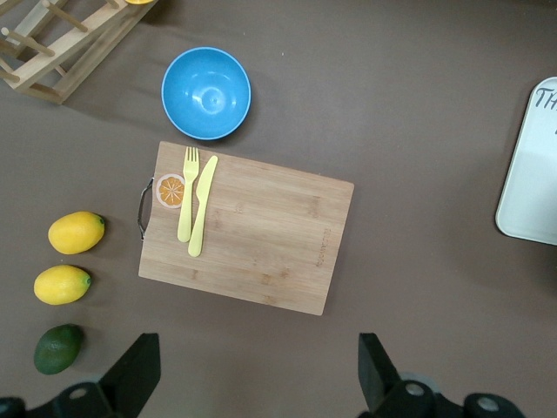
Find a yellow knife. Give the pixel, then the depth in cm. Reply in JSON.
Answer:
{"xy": [201, 205], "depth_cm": 55.9}

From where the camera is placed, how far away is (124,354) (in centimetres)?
12.8

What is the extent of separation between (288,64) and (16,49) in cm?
43.4

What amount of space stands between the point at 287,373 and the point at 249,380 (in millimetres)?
73

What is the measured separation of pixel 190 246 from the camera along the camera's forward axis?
570 mm

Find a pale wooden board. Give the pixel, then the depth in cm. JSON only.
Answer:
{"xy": [261, 235], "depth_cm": 57.0}

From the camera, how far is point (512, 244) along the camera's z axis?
1.907 ft

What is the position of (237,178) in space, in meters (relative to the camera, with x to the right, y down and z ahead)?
(-0.073, -0.056, 0.556)

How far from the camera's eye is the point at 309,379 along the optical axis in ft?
2.030

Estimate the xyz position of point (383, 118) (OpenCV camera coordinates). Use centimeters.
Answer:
(16.8, -15.5, 55.5)

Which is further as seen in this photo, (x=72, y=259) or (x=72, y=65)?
(x=72, y=259)

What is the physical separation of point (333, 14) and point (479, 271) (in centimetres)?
49.9

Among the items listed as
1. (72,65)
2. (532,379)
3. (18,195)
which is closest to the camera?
(72,65)

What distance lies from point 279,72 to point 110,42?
270 millimetres

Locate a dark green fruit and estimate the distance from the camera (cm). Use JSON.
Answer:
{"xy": [58, 347], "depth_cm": 56.0}

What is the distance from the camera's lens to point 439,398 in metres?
0.103

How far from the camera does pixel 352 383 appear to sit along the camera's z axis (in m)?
0.619

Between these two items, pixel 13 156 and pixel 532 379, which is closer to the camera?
pixel 13 156

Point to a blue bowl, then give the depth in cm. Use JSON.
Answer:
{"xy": [206, 94], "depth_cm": 53.9}

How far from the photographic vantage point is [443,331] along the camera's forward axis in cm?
60.3

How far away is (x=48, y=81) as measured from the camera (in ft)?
1.794
